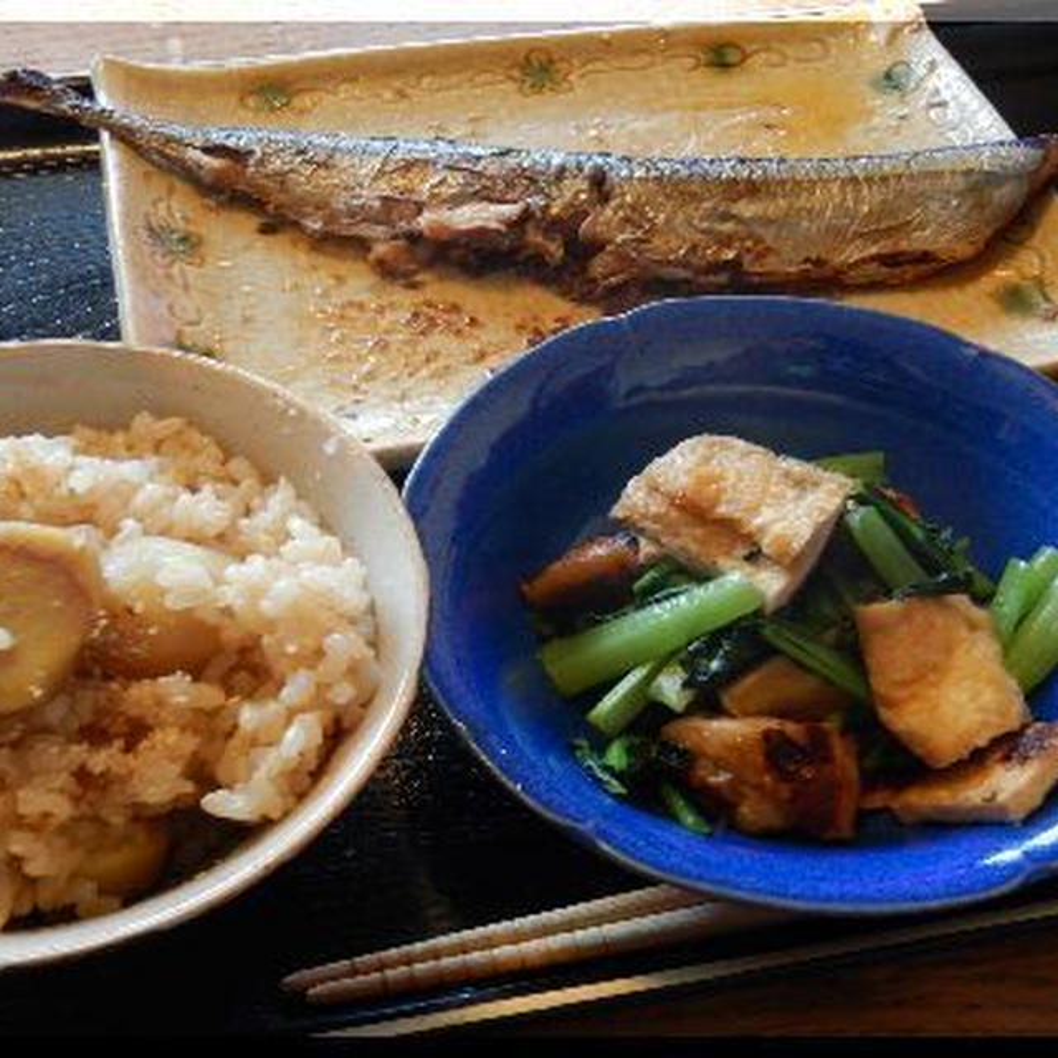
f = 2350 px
Point column 676, row 473 — depth in cm?
=> That's 54 cm.
What is the depth value of the wooden chopstick at column 531, row 946 in cm?
=> 49 cm or so.
Range to the fried tofu cube at column 736, row 511 in cm?
=> It's about 53 cm away.
Give me the depth of the green vegetable stem at column 645, row 633. Measure in cm.
=> Around 52 cm.
